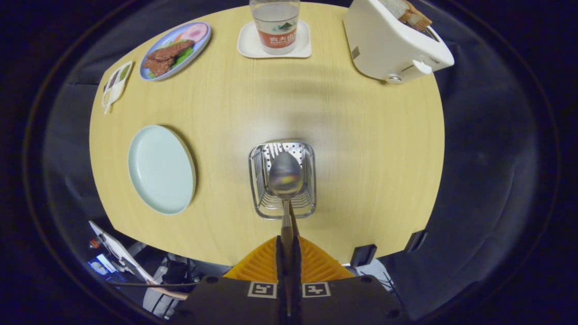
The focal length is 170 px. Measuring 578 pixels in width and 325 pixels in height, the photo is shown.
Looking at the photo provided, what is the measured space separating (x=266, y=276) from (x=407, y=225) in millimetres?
442

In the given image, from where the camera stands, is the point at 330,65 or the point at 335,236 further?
the point at 335,236

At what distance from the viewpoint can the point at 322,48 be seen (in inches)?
9.77

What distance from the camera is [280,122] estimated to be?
28.1 cm

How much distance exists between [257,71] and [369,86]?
0.22m

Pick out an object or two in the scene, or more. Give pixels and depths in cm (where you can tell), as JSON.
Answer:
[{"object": "white square coaster", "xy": [248, 43]}, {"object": "water bottle", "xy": [275, 10]}, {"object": "small white card", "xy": [116, 82]}, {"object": "round wooden table", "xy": [367, 149], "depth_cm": 29.3}, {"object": "white toaster", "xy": [388, 43]}]

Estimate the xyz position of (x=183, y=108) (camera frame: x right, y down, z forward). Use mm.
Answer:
(-211, -127, 266)

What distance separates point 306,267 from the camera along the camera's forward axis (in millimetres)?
86

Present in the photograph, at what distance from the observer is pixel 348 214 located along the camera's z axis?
319mm

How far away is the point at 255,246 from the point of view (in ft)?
1.08

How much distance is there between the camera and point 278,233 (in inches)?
12.84

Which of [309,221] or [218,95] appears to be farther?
[309,221]

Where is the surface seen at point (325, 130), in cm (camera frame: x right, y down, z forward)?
(6.5, -6.5, 28.5)

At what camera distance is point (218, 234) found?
1.047 ft

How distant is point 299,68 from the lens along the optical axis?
0.26m

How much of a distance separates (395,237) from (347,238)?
0.535ft

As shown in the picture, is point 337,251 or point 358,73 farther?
point 337,251

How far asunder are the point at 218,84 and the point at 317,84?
0.609 ft
